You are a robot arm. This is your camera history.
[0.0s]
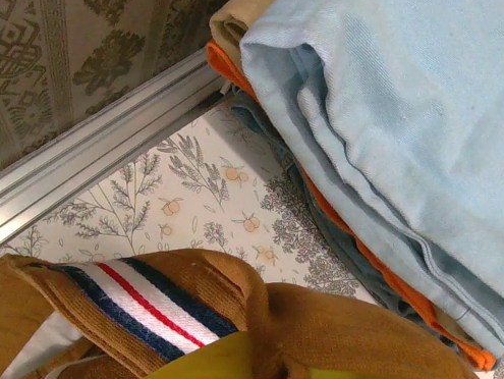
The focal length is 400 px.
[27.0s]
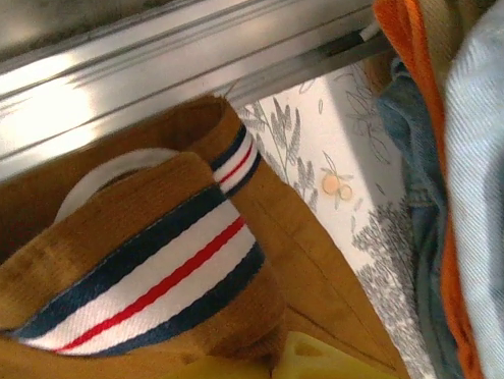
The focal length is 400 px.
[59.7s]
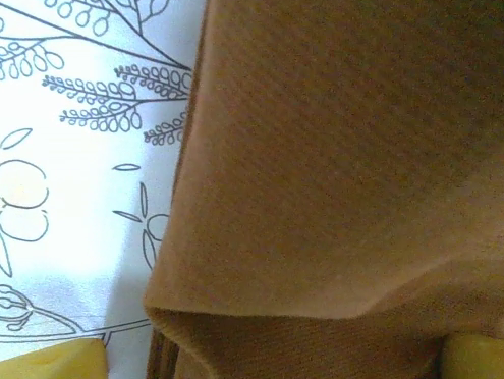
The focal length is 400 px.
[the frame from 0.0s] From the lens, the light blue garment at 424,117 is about 29.6 cm away.
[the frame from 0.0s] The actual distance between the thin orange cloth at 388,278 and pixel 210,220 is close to 15.7 cm.
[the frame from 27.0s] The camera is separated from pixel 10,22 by 17.1 cm.
